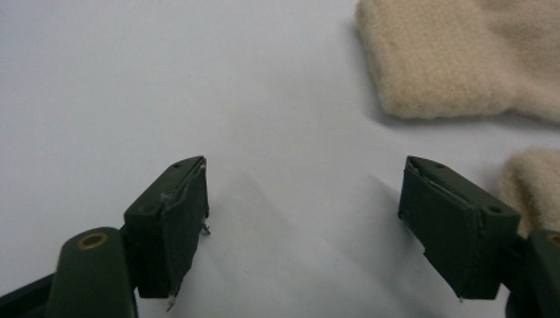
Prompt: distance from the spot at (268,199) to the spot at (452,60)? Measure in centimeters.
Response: ~9.6 centimeters

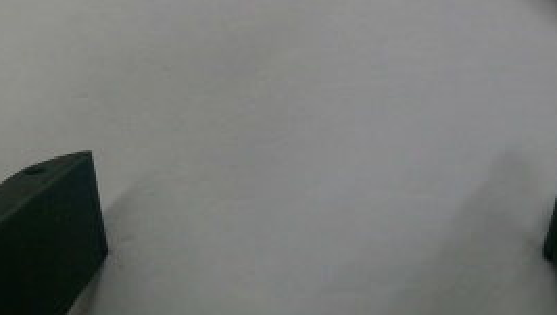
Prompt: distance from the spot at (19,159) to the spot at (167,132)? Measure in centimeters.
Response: ~3.4 centimeters

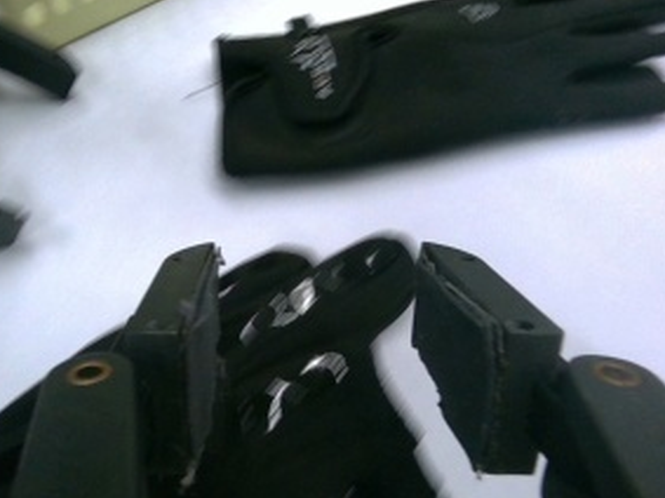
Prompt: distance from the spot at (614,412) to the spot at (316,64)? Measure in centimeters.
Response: ~17.7 centimeters

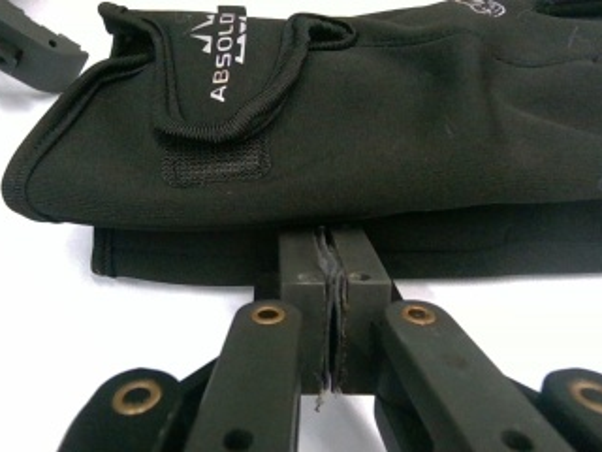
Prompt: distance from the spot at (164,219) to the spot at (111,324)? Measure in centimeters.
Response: ~4.1 centimeters

